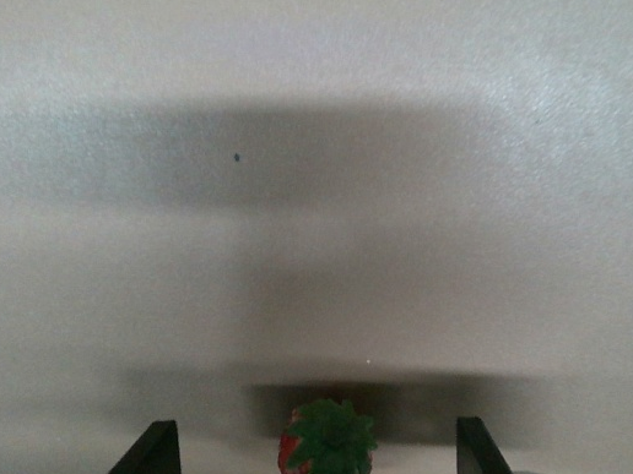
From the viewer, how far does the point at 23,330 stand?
176mm

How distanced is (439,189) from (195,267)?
3.22 inches

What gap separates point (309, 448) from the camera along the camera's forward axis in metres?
0.142

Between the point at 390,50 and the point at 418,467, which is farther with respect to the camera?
the point at 418,467

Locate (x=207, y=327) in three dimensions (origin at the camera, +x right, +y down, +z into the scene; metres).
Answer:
(-0.036, 0.031, 0.162)

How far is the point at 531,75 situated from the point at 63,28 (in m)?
0.138

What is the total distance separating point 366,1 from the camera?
13.2 cm

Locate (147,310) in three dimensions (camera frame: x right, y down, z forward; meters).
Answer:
(-0.057, 0.025, 0.165)

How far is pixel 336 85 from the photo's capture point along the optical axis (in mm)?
138

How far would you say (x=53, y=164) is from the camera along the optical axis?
0.160m

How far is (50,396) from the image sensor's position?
181 millimetres

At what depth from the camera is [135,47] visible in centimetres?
14.6

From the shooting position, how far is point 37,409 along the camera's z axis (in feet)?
0.601

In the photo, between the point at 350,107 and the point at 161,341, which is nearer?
the point at 350,107

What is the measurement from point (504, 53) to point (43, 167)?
0.146m

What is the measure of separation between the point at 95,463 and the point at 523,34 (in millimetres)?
208

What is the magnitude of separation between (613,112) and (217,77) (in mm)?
113

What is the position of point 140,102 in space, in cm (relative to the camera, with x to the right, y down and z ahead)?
(-5.3, -4.1, 15.0)

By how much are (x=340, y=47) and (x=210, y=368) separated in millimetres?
112

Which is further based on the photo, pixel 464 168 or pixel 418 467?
pixel 418 467

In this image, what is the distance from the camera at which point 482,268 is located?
14.1 cm
